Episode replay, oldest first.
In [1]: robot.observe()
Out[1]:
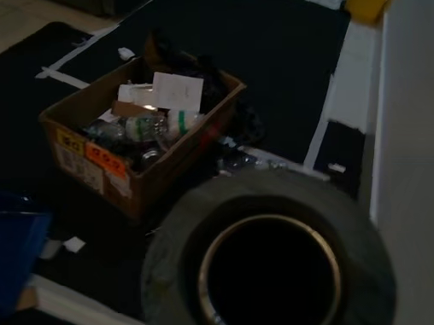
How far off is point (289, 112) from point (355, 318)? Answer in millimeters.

978 millimeters

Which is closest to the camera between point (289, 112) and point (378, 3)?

point (289, 112)

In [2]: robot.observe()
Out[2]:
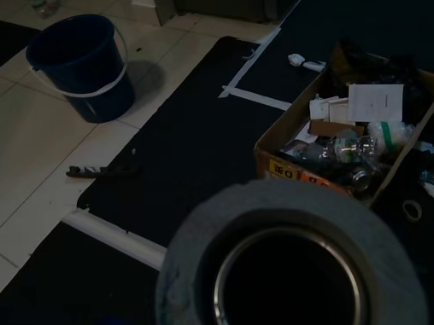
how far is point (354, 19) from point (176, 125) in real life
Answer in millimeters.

739 millimeters

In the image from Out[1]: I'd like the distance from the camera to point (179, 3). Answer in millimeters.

1420 millimeters

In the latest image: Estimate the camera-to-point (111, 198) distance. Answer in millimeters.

921 millimeters

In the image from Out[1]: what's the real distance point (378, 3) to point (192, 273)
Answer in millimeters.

1723 millimeters

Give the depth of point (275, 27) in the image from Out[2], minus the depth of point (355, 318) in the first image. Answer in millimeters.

1125 millimeters

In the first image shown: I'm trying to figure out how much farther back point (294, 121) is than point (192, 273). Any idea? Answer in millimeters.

894 millimeters

